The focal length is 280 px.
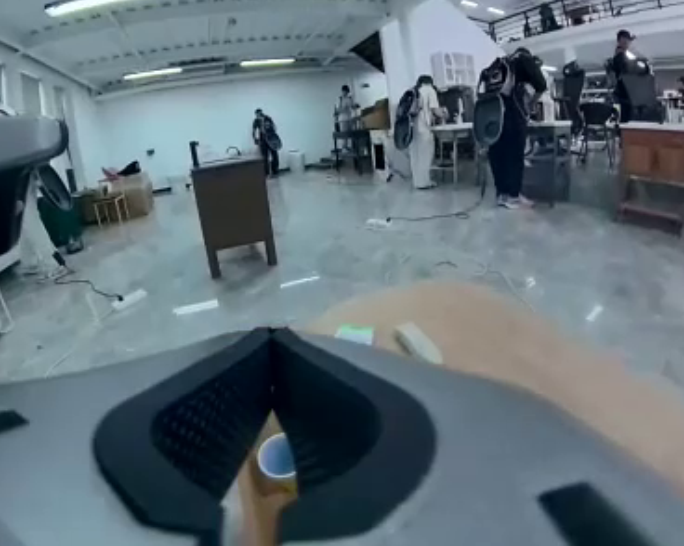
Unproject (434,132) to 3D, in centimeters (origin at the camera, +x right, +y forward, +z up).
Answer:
(131.3, 343.5, 178.2)

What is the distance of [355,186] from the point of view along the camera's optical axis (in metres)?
4.09

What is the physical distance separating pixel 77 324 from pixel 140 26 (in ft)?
13.24

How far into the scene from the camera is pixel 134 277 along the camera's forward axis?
5.762ft

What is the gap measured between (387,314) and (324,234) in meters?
1.81

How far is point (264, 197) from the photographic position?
66.68 inches

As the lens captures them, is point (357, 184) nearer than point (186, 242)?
No

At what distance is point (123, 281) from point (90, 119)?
4675 mm

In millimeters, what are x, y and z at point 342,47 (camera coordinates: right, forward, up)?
(249, 4299, 4294)

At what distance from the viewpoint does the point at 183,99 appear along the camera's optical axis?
12.770ft

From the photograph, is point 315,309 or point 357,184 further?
point 357,184

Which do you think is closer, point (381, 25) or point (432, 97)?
point (432, 97)

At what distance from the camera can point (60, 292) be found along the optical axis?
4.798 feet

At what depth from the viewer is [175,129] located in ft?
13.44

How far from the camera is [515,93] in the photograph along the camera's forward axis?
201.6 centimetres

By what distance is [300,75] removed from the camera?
450.9cm

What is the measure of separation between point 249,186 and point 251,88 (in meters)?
4.13

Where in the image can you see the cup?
(277,459)
